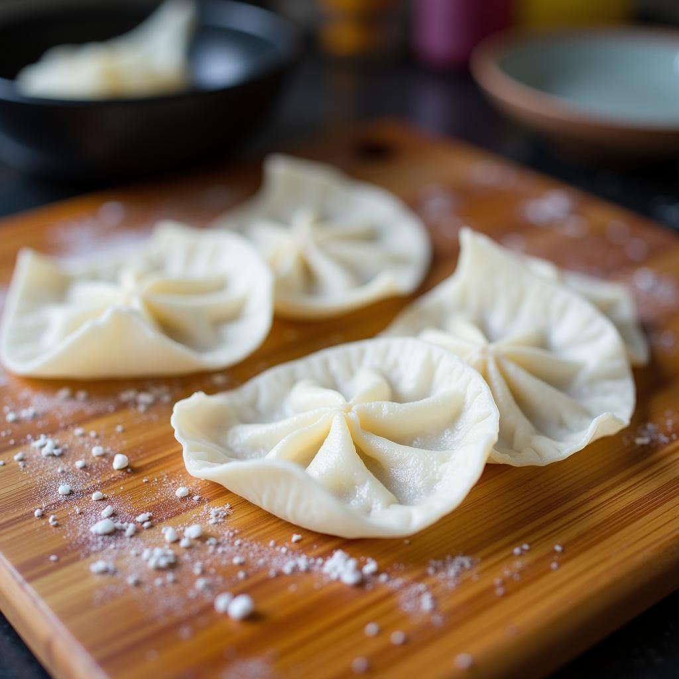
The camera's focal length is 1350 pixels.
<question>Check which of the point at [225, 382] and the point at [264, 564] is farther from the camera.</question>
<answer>the point at [225, 382]</answer>
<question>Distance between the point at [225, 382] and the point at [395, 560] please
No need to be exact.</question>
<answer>4 inches</answer>
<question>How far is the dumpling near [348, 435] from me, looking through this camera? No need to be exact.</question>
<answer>14 inches</answer>
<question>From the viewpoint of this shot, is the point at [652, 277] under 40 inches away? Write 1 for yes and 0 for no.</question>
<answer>1</answer>
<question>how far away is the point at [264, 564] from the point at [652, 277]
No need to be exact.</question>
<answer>8 inches</answer>
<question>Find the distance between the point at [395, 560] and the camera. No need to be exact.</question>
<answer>13 inches</answer>
